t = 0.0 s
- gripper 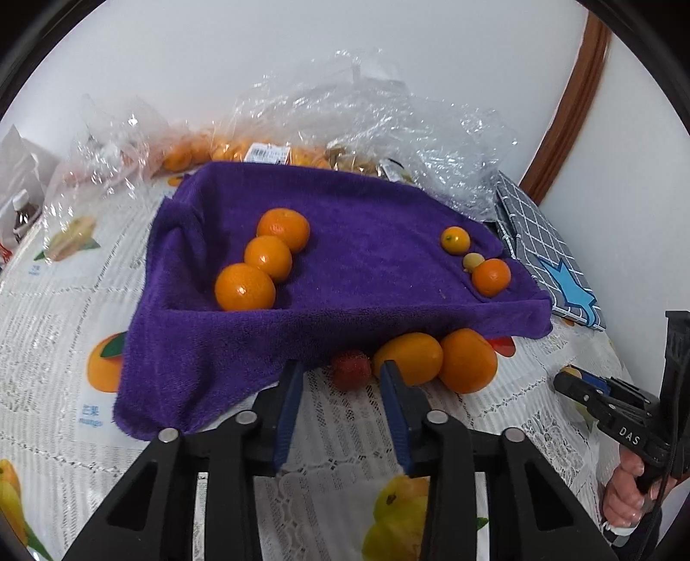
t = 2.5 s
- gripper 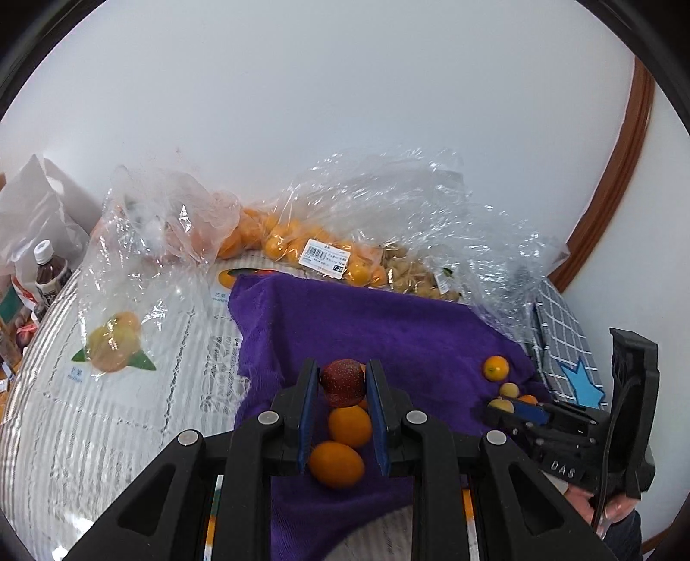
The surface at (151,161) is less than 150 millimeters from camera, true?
nope
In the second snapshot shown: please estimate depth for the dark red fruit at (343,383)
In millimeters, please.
117 millimeters
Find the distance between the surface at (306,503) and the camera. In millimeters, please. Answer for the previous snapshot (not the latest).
93 millimeters
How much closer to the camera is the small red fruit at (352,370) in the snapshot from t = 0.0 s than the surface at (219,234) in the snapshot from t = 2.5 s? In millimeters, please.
140 millimeters
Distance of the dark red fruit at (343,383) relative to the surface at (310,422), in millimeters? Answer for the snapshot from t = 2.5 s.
34 millimeters
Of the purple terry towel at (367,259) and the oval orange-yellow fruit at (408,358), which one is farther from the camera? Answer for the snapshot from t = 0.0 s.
the purple terry towel
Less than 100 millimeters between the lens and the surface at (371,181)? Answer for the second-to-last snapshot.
nope
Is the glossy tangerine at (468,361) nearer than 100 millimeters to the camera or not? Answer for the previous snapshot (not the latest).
nope
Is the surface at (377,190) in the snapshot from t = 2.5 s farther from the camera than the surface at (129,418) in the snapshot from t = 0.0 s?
yep
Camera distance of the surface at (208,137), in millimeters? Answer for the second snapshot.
288 millimeters
